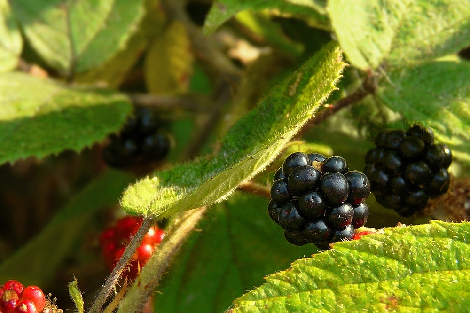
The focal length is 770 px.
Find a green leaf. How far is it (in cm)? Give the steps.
Location: (241, 143)
Edges: (144, 214), (343, 66)
Apparent size = √((343 − 144)² + (214 − 66)²) = 248 px
Real size ≈ 4.8 cm
Depth = focal length × real size / apparent size = 770 × 4.8 / 248 = 14.9 cm
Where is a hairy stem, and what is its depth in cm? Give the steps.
Location: (342, 103)
Edges: (296, 136), (374, 81)
Apparent size = √((374 − 296)² + (136 − 81)²) = 95 px
Real size ≈ 2.1 cm
Depth = focal length × real size / apparent size = 770 × 2.1 / 95 = 17.0 cm
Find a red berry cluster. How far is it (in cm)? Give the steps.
Location: (123, 238)
Edges: (101, 248), (164, 236)
Apparent size = √((164 − 101)² + (248 − 236)²) = 64 px
Real size ≈ 1.4 cm
Depth = focal length × real size / apparent size = 770 × 1.4 / 64 = 16.8 cm
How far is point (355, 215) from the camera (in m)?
0.146
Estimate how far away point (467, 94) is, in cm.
16.9
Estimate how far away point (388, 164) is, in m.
0.157
